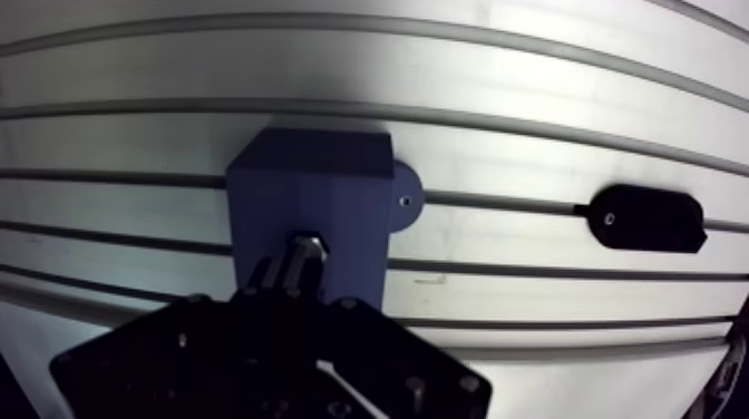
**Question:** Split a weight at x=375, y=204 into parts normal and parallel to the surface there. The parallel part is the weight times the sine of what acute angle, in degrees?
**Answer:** 3

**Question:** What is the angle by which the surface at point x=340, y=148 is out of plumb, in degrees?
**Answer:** 0

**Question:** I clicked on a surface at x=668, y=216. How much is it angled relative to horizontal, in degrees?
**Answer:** 53

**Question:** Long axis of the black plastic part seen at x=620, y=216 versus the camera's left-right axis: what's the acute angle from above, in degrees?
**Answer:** 0

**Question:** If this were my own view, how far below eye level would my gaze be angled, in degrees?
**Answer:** 64

